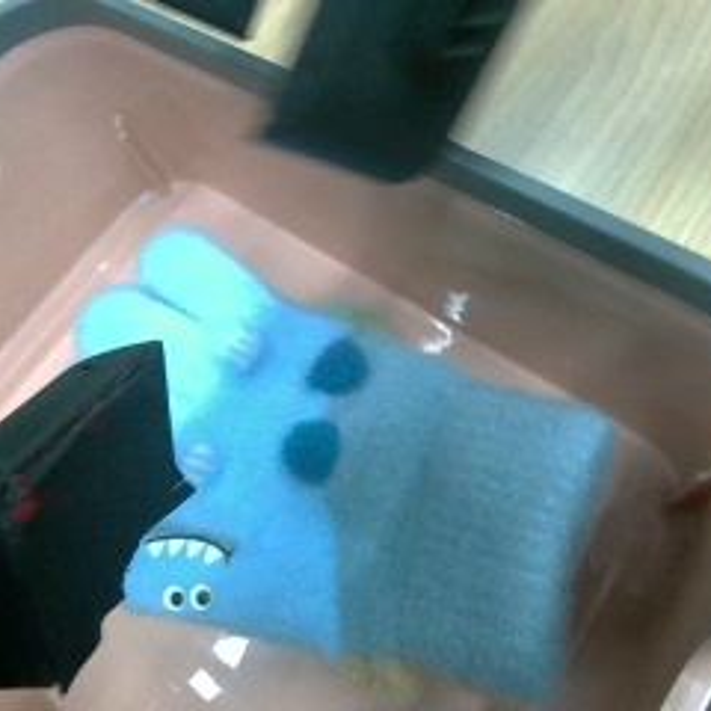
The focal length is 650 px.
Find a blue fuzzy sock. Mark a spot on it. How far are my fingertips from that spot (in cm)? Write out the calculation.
Where the fingertips would meet: pixel (442, 398), depth ≈ 11.4 cm
Blue fuzzy sock: pixel (377, 531), depth ≈ 13.3 cm
Forward = object depth − fingertip depth = 13.3 − 11.4 = 1.9 cm
Right of the fingertips ≈ -1.2 cm
Down from the fingertips ≈ 2.9 cm
Distance = √(forward² + right² + down²) = √(1.9² + (-1.2)² + 2.9²) = 3.7 cm
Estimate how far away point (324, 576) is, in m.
0.135
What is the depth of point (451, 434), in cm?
13.5
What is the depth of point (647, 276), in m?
0.130
